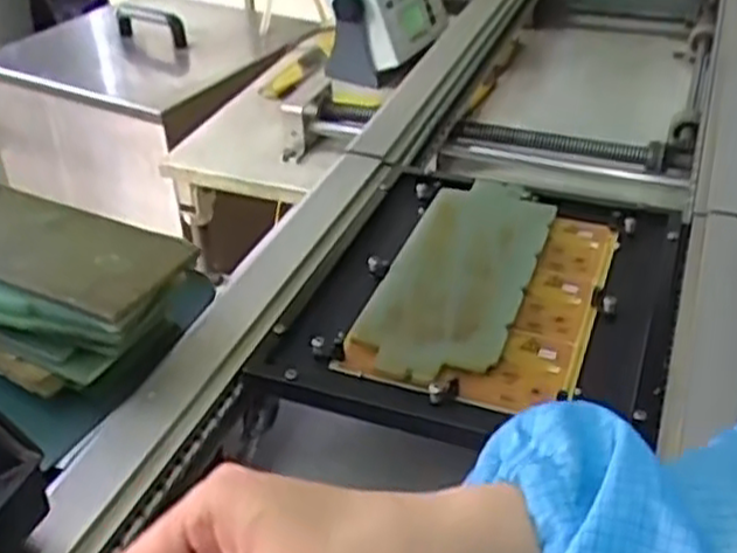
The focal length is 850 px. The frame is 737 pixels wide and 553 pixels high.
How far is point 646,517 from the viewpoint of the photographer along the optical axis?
29.4cm

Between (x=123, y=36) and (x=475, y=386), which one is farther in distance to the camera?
(x=123, y=36)

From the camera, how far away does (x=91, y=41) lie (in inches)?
56.30

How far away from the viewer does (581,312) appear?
1.819 ft

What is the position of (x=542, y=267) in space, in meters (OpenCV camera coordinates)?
(0.122, -0.007, 0.595)

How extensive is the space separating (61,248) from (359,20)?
0.627 metres

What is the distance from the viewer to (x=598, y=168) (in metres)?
0.866

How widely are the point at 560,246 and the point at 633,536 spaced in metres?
0.351

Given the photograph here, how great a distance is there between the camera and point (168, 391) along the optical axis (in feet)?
1.636

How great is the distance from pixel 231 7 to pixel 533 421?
5.108 feet

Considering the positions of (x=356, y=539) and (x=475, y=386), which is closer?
(x=356, y=539)

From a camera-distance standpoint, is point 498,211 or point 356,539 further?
point 498,211

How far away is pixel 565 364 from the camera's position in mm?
508

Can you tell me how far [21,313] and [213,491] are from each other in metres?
0.227

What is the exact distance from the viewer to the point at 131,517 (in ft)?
1.442

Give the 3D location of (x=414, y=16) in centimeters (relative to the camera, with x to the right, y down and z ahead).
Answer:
(5.5, -31.2, 102.1)

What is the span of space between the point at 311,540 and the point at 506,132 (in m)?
0.705

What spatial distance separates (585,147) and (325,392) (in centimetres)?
53.1

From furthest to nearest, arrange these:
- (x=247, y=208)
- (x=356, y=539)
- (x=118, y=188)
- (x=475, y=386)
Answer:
(x=118, y=188)
(x=247, y=208)
(x=475, y=386)
(x=356, y=539)

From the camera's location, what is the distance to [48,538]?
1.358ft

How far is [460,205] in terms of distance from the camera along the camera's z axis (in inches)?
25.40

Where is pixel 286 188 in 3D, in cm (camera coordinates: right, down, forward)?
(-8.8, -9.4, 91.4)

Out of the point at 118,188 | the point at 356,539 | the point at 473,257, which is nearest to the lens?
the point at 356,539
